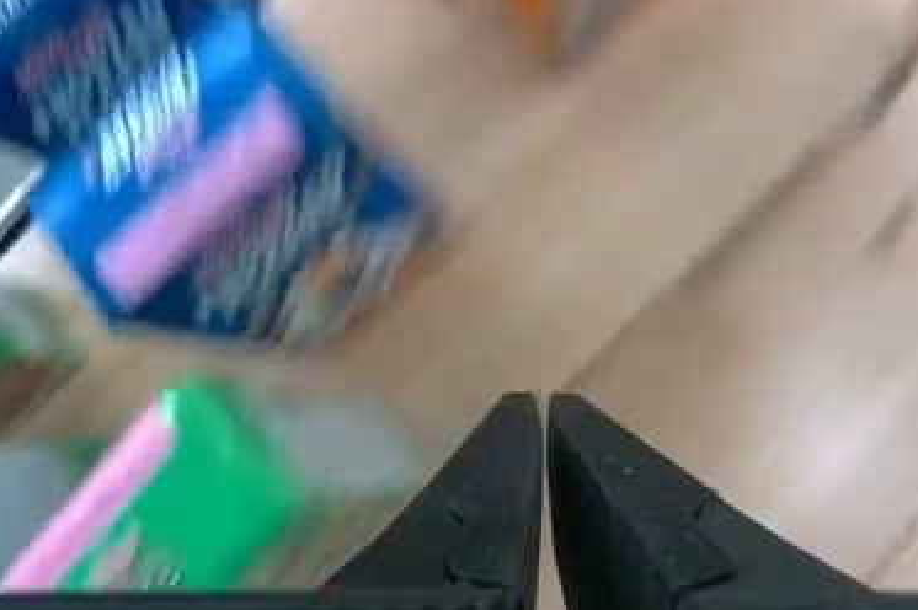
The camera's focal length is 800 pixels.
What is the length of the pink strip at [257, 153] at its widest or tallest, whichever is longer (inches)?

2.2 in

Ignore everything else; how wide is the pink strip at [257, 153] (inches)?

0.5 in

